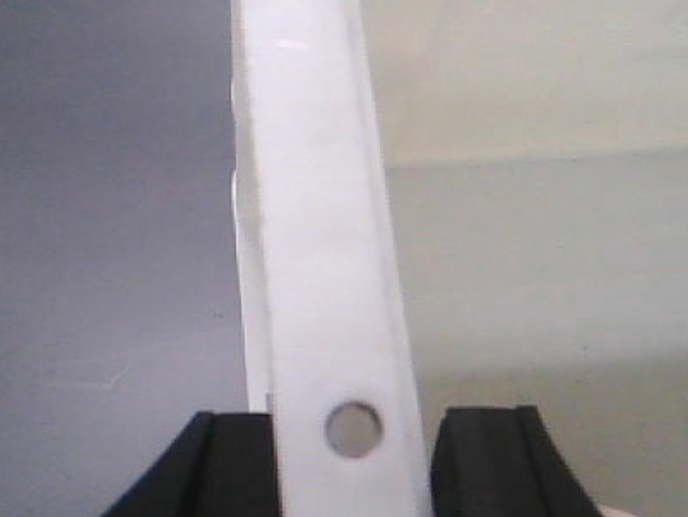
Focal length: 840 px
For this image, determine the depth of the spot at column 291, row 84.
10.9 cm

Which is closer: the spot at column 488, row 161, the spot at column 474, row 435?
The spot at column 474, row 435

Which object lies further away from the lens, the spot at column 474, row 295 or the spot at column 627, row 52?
The spot at column 474, row 295

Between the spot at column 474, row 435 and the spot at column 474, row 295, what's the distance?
24.8 cm

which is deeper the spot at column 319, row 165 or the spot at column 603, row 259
The spot at column 603, row 259

